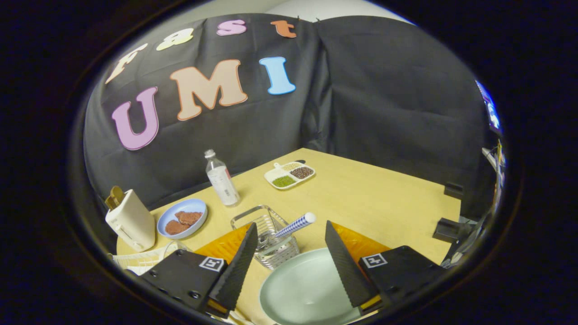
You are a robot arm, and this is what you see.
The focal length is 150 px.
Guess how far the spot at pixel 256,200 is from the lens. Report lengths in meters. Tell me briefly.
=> The distance between the lens and the spot at pixel 256,200 is 0.445 meters.
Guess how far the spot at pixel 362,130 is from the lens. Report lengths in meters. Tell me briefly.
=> The distance between the lens and the spot at pixel 362,130 is 0.901 meters.
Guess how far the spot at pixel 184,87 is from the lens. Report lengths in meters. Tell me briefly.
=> The distance between the lens and the spot at pixel 184,87 is 0.464 meters.
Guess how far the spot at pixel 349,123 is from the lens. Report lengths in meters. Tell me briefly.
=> The distance between the lens and the spot at pixel 349,123 is 0.962 meters.
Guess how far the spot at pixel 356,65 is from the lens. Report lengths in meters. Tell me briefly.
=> The distance between the lens and the spot at pixel 356,65 is 0.678 meters.
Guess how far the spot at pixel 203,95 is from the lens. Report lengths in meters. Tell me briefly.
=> The distance between the lens and the spot at pixel 203,95 is 0.549 meters.
